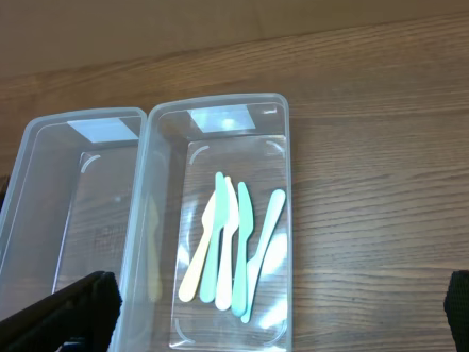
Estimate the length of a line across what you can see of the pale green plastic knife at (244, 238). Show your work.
Physical size: about 16.3 cm
Opposite edges: (240, 316), (247, 190)
Size in pixels = sqrt((247 - 240)^2 + (316 - 190)^2) = 126 px
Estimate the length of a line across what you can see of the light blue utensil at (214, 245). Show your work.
Physical size: about 16.4 cm
Opposite edges: (206, 302), (224, 180)
Size in pixels = sqrt((224 - 206)^2 + (302 - 180)^2) = 123 px
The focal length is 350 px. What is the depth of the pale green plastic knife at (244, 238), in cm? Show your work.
Depth = focal length * physical size / size in pixels = 350 * 16.3 / 126 = 45.3 cm
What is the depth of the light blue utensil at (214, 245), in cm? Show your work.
Depth = focal length * physical size / size in pixels = 350 * 16.4 / 123 = 46.7 cm
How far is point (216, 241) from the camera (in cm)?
47.2
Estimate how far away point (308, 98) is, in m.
0.53
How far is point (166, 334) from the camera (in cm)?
44.3
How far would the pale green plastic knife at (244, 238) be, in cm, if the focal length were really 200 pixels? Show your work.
Depth = focal length * physical size / size in pixels = 200 * 16.3 / 126 = 25.9 cm
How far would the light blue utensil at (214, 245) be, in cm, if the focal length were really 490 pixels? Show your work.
Depth = focal length * physical size / size in pixels = 490 * 16.4 / 123 = 65.3 cm
